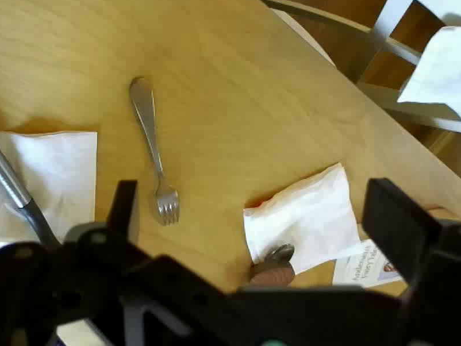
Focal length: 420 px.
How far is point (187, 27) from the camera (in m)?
0.466
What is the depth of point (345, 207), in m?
0.628
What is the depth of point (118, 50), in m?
0.456
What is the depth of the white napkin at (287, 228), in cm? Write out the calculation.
Physical size ≈ 16.6 cm
Endpoints: (247, 242), (351, 207)
Size in pixels = sqrt((351 - 247)^2 + (242 - 207)^2) = 110 px
Depth = focal length * physical size / size in pixels = 420 * 16.6 / 110 = 63.4 cm
